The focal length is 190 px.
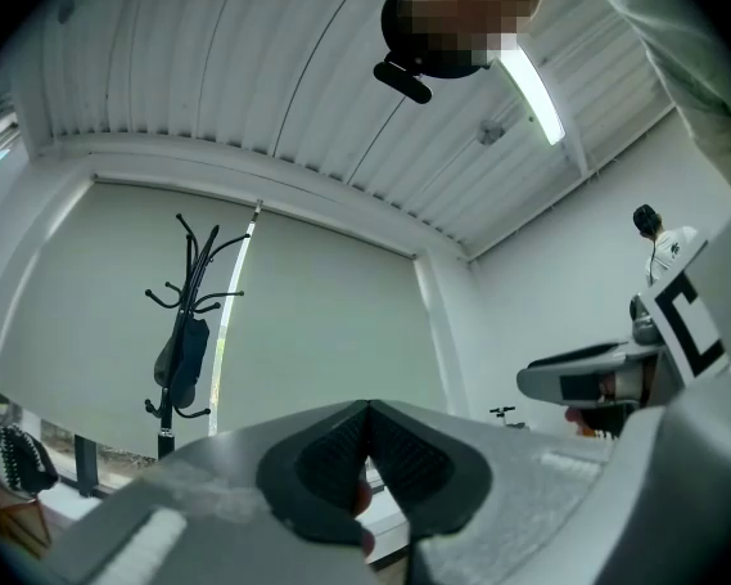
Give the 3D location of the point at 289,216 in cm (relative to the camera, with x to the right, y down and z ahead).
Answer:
(-66.6, -67.7, 158.9)

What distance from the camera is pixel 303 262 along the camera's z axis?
1.44 metres

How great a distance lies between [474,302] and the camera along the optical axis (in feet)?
7.19

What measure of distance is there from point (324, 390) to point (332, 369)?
5.47 inches

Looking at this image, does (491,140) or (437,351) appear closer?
(491,140)

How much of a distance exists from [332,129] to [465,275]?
2216 mm

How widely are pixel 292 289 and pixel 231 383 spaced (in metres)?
0.70

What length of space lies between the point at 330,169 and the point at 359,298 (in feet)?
3.97

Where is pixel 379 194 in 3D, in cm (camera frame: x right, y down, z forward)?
(14.8, -100.5, 187.6)

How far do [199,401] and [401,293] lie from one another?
1729 millimetres

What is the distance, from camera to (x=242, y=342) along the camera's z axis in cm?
96.3

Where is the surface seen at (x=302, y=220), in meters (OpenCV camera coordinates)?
(-0.563, -0.654, 1.645)

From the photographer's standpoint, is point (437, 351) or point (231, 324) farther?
point (437, 351)

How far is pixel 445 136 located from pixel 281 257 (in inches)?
66.45

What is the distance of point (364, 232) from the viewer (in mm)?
1885

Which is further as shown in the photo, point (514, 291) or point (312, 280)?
point (514, 291)

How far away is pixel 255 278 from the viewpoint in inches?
46.48

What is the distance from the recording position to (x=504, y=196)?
1.86m

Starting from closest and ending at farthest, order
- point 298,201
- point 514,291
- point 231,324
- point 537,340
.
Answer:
point 231,324
point 298,201
point 537,340
point 514,291

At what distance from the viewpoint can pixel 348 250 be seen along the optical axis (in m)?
1.76

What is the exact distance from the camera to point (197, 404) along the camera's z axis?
2.257 feet

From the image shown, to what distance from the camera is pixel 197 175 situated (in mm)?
1134

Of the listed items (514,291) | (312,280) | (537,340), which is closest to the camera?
(312,280)
